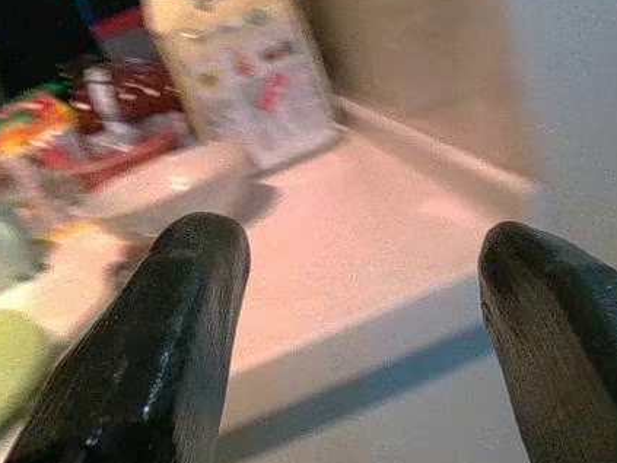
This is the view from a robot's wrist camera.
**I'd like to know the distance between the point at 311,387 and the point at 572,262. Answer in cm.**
Straight line: 26.2 centimeters.

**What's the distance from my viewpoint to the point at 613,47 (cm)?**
Roughly 29.1 centimeters from the viewpoint.

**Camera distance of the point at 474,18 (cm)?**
About 29.6 centimeters from the camera.

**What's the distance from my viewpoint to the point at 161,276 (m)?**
It's roughly 0.076 meters from the lens.

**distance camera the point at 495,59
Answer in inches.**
It's 11.5 inches away.

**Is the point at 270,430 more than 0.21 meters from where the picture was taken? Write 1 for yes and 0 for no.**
1

